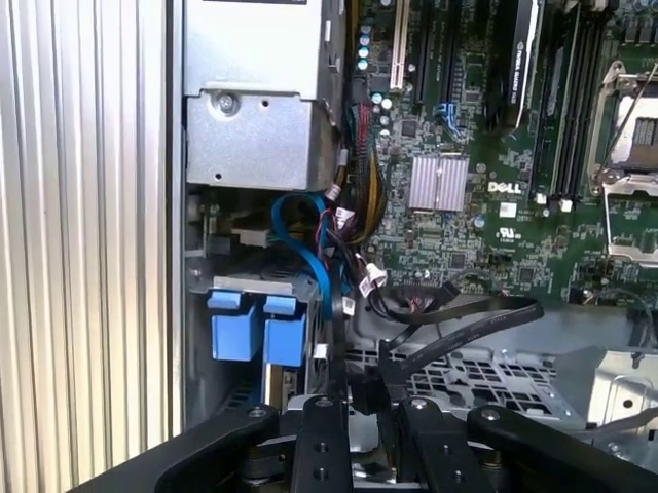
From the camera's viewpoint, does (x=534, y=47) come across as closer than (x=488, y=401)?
Yes

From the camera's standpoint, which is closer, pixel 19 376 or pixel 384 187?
pixel 384 187

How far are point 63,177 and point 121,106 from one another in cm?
9.2

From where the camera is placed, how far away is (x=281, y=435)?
11.0cm

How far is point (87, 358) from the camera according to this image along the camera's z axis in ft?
1.348

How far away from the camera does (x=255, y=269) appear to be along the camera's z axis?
24.4cm

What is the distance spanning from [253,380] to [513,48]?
0.310 meters

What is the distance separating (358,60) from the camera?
12.43 inches

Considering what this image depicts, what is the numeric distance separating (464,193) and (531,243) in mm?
72

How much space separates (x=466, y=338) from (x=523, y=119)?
21.4 cm

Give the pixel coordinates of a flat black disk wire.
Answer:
(475,331)

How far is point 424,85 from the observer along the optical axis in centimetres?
31.4

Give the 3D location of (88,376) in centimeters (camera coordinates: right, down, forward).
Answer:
(-24.7, 12.9, 41.3)

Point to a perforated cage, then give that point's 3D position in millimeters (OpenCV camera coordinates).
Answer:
(462, 375), at (108, 102, 330)

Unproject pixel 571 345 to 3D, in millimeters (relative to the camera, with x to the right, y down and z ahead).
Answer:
(216, 85, 360)

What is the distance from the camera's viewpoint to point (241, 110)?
19.7 centimetres

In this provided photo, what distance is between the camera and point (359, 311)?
1.208ft

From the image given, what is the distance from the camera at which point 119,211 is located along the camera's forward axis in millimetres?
384

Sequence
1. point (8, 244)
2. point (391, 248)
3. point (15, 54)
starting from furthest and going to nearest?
point (8, 244) > point (15, 54) > point (391, 248)
